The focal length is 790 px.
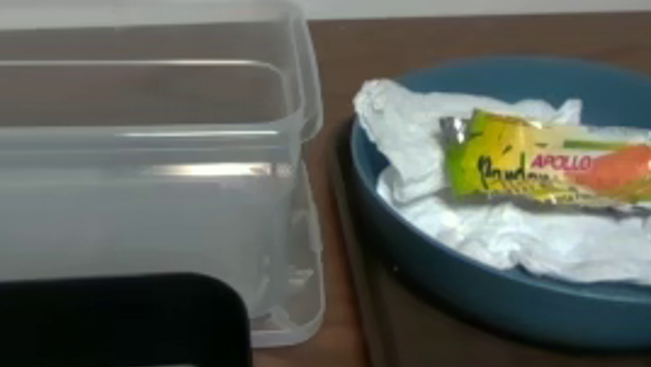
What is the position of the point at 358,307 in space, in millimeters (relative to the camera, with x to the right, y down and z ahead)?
(14, 54, 350)

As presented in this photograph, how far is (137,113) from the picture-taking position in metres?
0.379

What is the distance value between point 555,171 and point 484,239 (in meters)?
0.055

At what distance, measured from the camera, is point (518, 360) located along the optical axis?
1.075 ft

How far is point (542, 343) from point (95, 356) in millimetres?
181

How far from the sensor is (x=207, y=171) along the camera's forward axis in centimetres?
29.0

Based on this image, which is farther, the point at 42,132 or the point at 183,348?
the point at 183,348

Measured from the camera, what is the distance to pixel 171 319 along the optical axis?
30.6 centimetres

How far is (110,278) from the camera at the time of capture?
29.7 cm

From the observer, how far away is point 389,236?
35.0cm

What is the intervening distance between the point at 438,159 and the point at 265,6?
108 millimetres

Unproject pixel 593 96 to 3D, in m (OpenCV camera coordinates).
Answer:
(0.147, -0.049, 0.443)

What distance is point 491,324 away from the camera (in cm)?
33.6

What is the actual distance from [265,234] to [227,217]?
2.0cm

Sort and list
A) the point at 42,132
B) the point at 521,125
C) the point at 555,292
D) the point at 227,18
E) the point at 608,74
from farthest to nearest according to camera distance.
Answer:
the point at 608,74 → the point at 521,125 → the point at 227,18 → the point at 555,292 → the point at 42,132

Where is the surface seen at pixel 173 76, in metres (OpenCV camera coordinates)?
(-0.072, -0.051, 0.369)

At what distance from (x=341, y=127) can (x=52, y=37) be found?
0.591 ft

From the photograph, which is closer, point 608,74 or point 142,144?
point 142,144

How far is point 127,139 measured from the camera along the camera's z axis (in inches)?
10.72

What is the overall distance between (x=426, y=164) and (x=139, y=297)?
0.150m

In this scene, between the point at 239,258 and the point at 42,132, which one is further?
the point at 239,258

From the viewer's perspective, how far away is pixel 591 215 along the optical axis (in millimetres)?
386

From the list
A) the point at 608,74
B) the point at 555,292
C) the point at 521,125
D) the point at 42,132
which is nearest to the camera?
the point at 42,132
